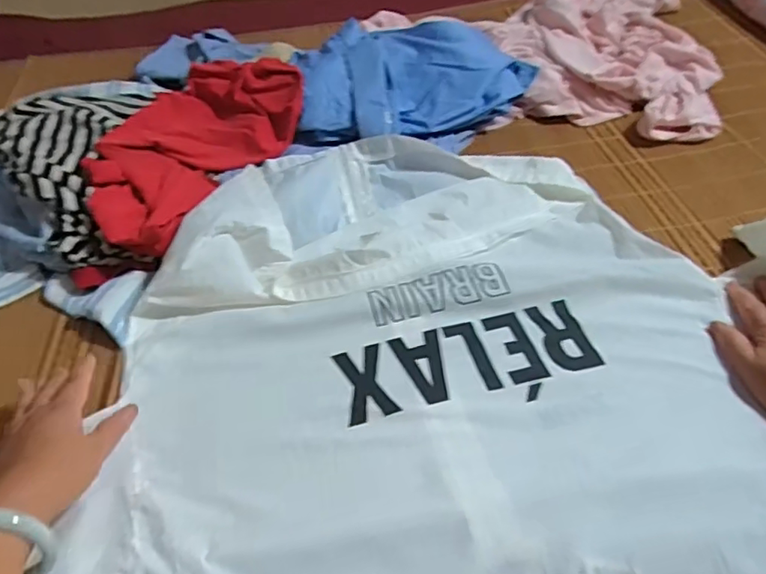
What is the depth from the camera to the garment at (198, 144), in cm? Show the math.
Edges: (101, 234), (297, 67)
True size across the view: about 32.4 cm
Apparent size = sqrt((297 - 101)^2 + (234 - 67)^2) = 257 px
Focal length: about 570 px
Distance from the camera = focal length * true size / apparent size = 570 * 32.4 / 257 = 71.9 cm
